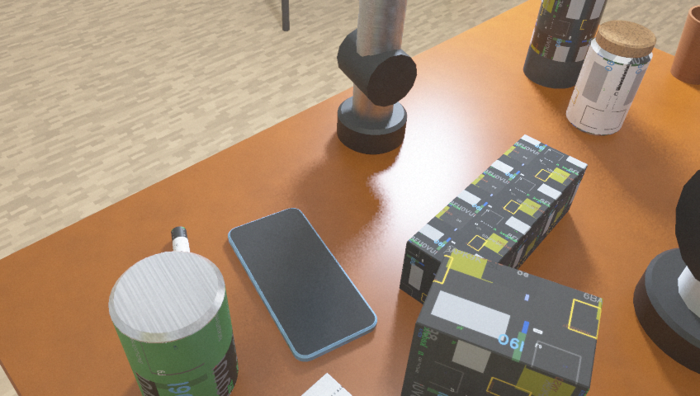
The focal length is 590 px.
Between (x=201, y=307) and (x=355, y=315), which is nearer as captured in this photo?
(x=201, y=307)

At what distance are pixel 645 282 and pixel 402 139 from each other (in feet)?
0.957

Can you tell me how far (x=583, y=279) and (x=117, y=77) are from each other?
1.809 meters

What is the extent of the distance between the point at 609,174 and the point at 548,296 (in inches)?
14.85

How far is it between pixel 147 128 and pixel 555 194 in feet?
4.915

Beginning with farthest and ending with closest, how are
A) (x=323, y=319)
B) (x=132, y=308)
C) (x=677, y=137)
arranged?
(x=677, y=137), (x=323, y=319), (x=132, y=308)

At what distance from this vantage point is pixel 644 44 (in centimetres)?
62.9

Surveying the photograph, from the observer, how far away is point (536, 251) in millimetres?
573

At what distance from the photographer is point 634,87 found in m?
0.664

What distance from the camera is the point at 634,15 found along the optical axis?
2481 millimetres

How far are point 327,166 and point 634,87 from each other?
355 mm

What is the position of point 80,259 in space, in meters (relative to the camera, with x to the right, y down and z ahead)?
(-0.247, 0.056, 0.542)

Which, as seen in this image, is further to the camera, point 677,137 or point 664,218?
point 677,137

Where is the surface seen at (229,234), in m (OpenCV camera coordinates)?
(-0.114, 0.035, 0.560)

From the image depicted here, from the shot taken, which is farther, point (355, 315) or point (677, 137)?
point (677, 137)

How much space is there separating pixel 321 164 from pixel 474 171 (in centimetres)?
16.9

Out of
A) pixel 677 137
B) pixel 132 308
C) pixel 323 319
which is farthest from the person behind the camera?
pixel 677 137

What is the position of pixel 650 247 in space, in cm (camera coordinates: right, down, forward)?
(29.5, 4.8, 58.3)

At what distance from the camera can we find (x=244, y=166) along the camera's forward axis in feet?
2.117

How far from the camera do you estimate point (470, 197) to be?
53.0 centimetres

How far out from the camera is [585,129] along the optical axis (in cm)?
70.5

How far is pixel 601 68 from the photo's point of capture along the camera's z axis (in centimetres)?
65.5

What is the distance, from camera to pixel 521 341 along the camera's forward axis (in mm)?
315
